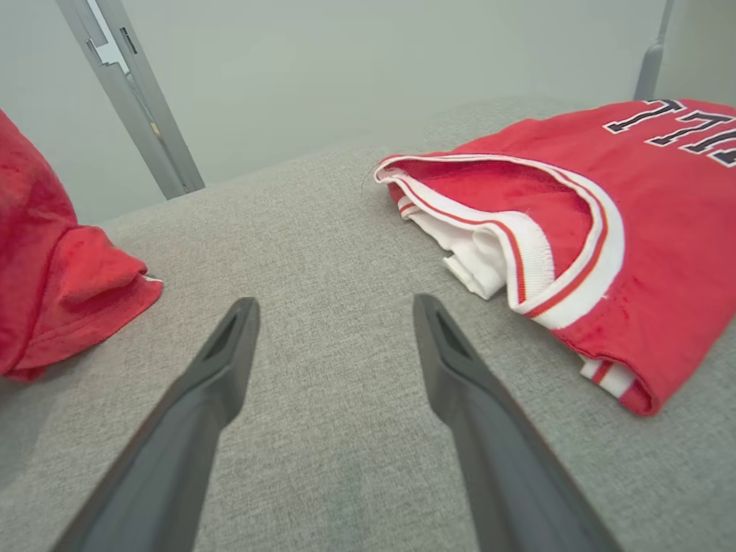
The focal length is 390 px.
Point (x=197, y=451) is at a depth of 7 cm.
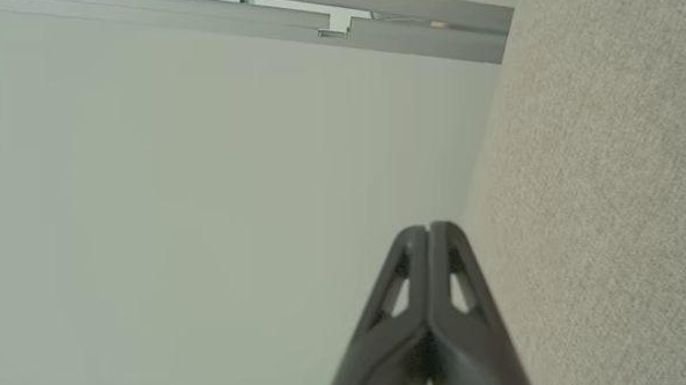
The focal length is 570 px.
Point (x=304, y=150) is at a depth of 78 cm.
